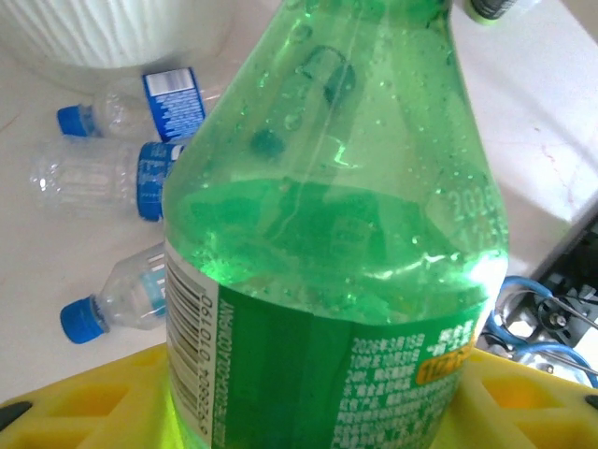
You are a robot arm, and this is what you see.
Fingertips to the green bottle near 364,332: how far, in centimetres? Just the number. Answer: 5.2
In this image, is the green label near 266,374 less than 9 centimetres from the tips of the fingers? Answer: yes
